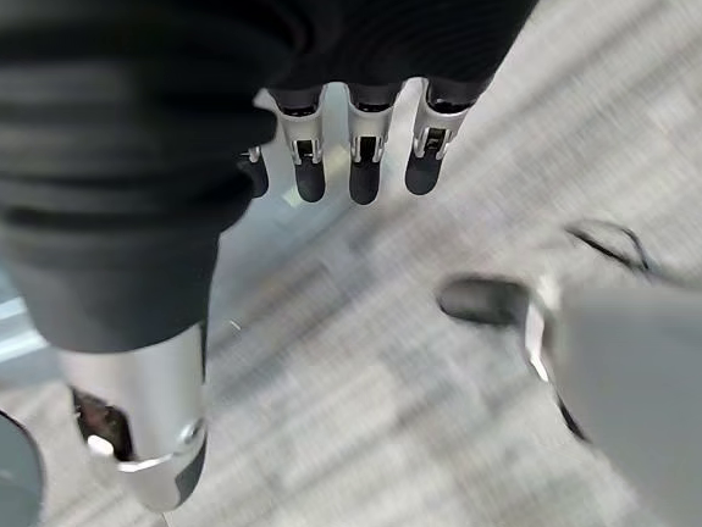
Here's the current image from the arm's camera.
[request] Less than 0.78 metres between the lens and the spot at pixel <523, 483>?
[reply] yes
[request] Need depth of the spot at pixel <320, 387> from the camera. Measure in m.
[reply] About 0.539 metres from the camera.
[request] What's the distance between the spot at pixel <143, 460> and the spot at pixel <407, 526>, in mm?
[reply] They're about 538 millimetres apart.
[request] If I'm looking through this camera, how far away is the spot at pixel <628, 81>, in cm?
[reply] Roughly 52.0 centimetres.
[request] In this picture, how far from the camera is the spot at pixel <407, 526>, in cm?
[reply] I'd say 49.5 centimetres.
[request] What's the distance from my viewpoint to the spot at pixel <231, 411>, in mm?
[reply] I'd say 566 millimetres.
